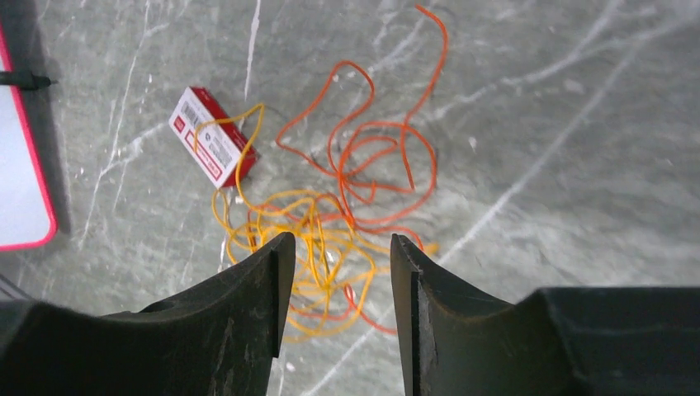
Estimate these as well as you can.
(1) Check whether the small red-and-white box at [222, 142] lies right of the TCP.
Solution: no
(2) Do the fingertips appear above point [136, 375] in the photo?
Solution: yes
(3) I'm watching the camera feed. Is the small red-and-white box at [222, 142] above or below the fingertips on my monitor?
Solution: above
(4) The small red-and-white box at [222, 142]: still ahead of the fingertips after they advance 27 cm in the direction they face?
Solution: no
